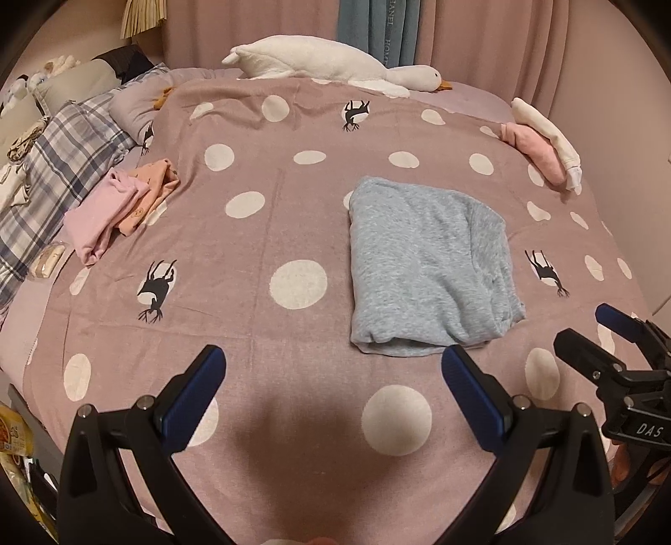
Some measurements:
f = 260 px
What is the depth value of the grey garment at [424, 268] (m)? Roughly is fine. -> ~0.27 metres
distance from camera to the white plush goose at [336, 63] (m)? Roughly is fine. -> ~0.53 metres
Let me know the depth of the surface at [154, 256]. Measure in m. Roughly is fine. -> ~0.32 metres
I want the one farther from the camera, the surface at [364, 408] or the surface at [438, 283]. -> the surface at [438, 283]
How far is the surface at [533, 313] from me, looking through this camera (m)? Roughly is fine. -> ~0.28 metres
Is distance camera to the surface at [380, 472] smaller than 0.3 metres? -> yes
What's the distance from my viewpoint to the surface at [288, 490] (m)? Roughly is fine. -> ~0.16 metres
